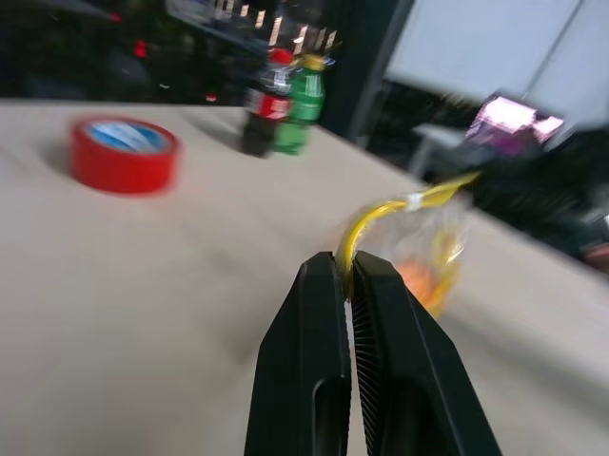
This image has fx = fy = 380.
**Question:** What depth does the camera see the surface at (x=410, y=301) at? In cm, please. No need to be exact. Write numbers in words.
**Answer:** Seven centimetres

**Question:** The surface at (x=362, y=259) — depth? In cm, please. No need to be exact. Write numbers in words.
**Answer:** Nine centimetres

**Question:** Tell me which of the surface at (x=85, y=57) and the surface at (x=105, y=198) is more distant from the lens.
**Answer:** The surface at (x=85, y=57)

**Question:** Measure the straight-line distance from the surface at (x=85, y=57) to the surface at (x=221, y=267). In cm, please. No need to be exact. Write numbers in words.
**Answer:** Eighty-five centimetres

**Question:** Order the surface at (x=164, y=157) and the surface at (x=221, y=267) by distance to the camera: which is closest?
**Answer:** The surface at (x=221, y=267)

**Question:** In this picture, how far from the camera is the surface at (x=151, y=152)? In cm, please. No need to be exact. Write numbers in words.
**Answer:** Thirty-seven centimetres

